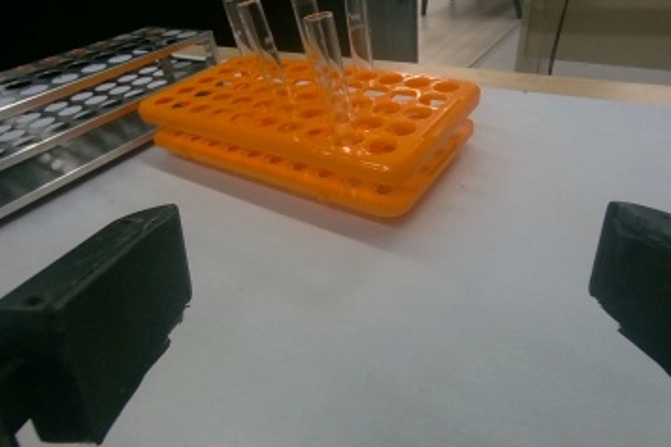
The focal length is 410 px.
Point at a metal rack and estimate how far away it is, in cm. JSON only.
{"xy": [49, 121], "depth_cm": 32.3}
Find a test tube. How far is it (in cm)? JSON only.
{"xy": [238, 36], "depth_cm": 29.0}
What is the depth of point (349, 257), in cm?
23.6
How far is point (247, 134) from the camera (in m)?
0.267
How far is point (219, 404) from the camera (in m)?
0.172
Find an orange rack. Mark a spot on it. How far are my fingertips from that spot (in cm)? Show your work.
Where the fingertips would meet: at (391, 244), depth ≈ 11.2 cm
Orange rack: at (247, 125), depth ≈ 27.3 cm
Forward = object depth - fingertip depth = 27.3 - 11.2 = 16.1 cm
Right of the fingertips ≈ -8.3 cm
Down from the fingertips ≈ -7.0 cm
Total distance = √(forward² + right² + down²) = √(16.1² + (-8.3)² + (-7.0)²) = 19.4 cm
